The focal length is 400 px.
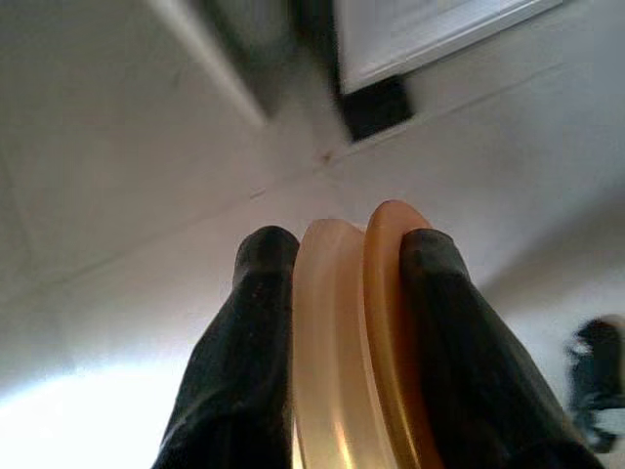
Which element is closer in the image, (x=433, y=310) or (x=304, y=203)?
(x=433, y=310)

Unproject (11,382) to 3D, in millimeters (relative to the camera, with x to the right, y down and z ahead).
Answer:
(-568, 276, 732)

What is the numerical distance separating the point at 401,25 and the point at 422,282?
1.847 feet

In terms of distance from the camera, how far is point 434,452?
6.1cm

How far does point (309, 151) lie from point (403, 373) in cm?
60.4

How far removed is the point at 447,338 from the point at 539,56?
2.321ft

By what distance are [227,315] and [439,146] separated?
2.016 feet

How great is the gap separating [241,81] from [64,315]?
0.532 m

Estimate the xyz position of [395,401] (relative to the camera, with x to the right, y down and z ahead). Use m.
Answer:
(0.013, 0.028, 0.066)

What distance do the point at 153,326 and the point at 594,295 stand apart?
0.711 metres

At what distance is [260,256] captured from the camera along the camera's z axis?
8.6 cm

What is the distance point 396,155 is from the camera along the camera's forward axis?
635 mm

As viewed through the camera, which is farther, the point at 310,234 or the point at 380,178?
the point at 380,178

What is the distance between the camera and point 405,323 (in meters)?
0.076

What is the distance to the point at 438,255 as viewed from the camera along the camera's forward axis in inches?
3.24

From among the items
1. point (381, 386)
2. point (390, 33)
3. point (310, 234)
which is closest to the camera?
point (381, 386)

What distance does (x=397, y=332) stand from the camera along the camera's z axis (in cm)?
7.3

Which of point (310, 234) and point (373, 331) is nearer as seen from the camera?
point (373, 331)

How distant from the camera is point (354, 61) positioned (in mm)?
534

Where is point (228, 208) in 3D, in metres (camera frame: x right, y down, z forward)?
(-0.149, -0.043, 0.669)

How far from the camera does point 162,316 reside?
680mm

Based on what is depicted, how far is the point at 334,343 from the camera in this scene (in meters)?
0.078

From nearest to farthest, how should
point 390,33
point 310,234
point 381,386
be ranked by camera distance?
point 381,386 → point 310,234 → point 390,33
